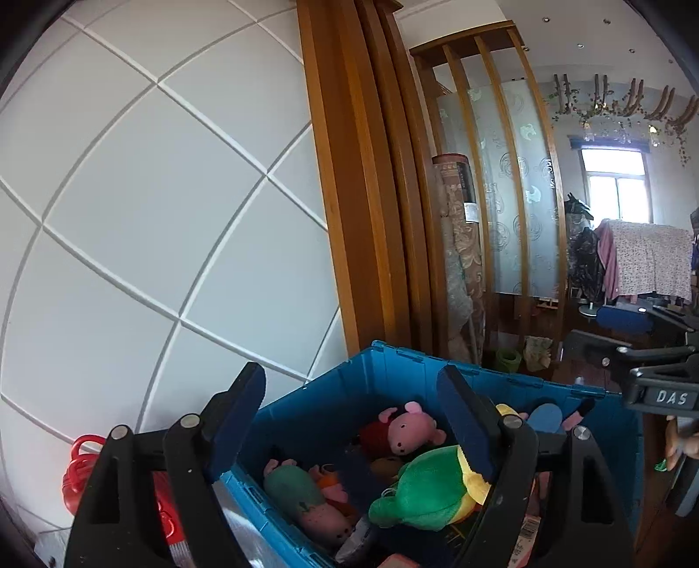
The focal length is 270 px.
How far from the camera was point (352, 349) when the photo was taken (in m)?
0.788

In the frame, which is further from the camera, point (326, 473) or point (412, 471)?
point (326, 473)

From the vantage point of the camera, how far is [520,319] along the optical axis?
1.251 meters

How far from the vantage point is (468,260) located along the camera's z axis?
112.5 cm

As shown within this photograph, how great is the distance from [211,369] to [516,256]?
141.5cm

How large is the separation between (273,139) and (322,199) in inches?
9.16

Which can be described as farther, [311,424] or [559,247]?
[559,247]

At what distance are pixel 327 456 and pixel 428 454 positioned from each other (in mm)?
302

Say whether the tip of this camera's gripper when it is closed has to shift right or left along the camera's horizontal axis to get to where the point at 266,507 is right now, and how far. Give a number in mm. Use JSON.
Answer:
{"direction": "left", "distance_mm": 88}

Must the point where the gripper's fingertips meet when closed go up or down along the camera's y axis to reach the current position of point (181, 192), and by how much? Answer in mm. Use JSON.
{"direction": "up", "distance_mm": 266}

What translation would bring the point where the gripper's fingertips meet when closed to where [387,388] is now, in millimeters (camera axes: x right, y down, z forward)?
(86, 168, 435)

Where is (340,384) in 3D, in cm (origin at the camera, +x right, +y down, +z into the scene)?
(-1.7, 17.7, 52.1)

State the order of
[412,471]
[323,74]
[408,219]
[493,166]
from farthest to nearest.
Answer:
[493,166]
[408,219]
[323,74]
[412,471]

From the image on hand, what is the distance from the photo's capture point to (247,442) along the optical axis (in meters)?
0.378

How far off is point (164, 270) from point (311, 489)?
20.34 inches

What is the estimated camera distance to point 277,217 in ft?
2.183

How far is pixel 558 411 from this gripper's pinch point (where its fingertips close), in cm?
36.3

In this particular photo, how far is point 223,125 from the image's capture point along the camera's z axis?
51.5 cm

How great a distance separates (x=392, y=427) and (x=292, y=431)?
0.191 meters

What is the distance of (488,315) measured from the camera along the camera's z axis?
137.7 cm

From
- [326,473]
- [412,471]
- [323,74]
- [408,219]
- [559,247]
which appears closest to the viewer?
[412,471]

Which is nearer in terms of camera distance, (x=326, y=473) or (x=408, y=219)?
(x=326, y=473)

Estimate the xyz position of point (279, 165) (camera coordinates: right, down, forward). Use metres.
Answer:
(-0.185, -0.350, 0.647)

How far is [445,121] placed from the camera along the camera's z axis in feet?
3.987

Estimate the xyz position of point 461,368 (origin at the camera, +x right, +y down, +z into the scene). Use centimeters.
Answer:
(19.7, 12.7, 43.0)

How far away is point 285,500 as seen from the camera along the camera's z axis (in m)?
0.325

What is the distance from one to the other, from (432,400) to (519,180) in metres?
1.172
